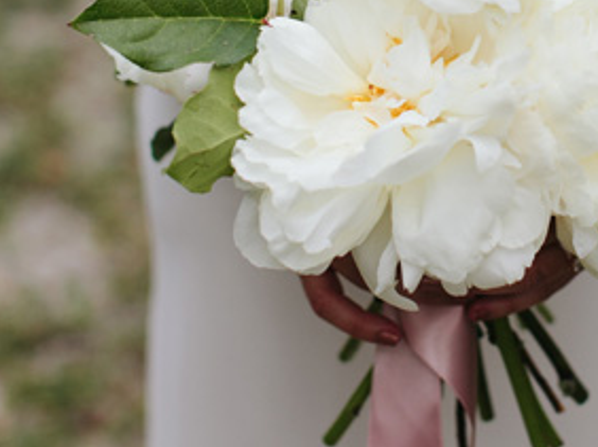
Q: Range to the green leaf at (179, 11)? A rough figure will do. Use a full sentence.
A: From the viewpoint of this photo, the green leaf at (179, 11) is 119 centimetres away.
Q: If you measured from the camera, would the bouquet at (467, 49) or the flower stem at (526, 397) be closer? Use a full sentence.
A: Of the bouquet at (467, 49) and the flower stem at (526, 397), the lower depth value goes to the bouquet.
